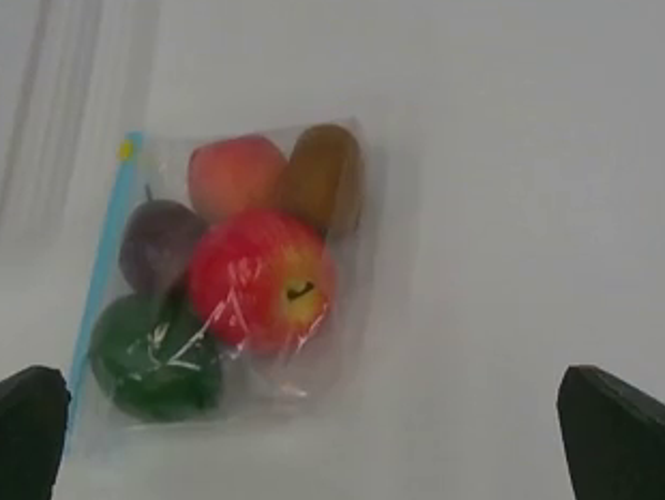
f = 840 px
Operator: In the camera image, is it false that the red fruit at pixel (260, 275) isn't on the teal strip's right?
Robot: yes
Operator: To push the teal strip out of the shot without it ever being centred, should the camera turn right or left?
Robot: right
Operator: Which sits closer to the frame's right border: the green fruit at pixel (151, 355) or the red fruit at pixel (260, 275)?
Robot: the red fruit
